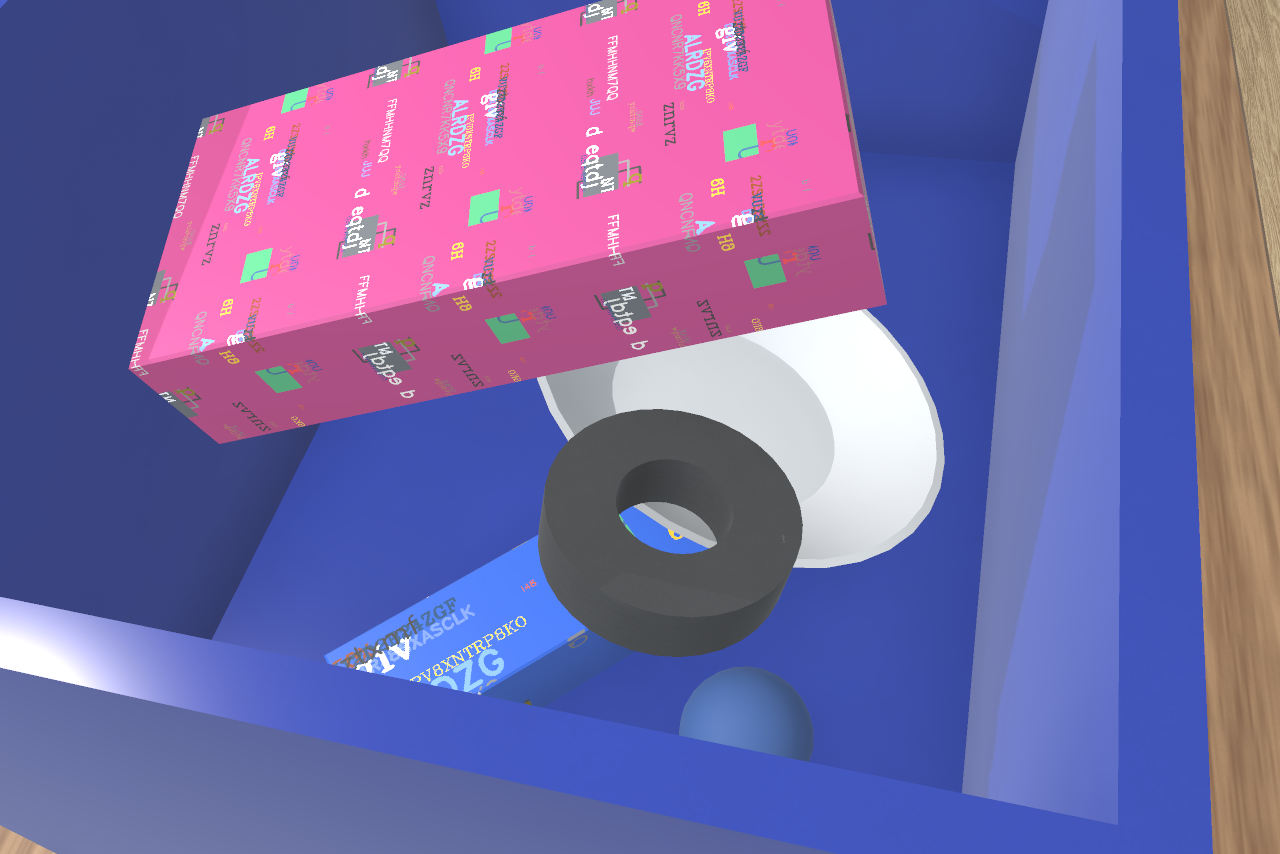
> Could you estimate how far the box seen at (x=512, y=214) is from the camera? Reply in plain English.
Maybe 24.6 cm.
> Find the distance between point (x=933, y=737) and point (x=291, y=546). Reply in plain English.
25.5 cm or so.
> Need the closer of point (x=462, y=118) and point (x=933, y=737) to the camera. Reply in plain English.
Point (x=462, y=118) is closest.
> distance from the box seen at (x=512, y=214) to point (x=576, y=430)? Reply in plain English.
It comes to 10.0 cm.
> How far back is point (x=291, y=546) relative to point (x=576, y=430), as seen by the camera? Reply in plain English.
10.8 cm farther.
> What is the Euclidean distance between point (x=462, y=118) and point (x=172, y=198)? Reply in plain English.
Estimated: 14.6 cm.
> Report the depth value at point (x=172, y=198). Reply in plain English.
Its depth is about 36.5 cm.
